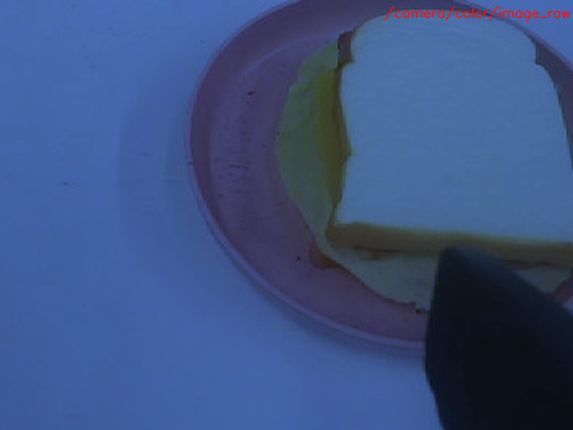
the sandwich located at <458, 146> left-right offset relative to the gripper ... 4.9 inches right
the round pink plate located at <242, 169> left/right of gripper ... right
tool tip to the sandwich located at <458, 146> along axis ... 9.1 inches
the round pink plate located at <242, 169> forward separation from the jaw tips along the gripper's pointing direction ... 10.9 inches
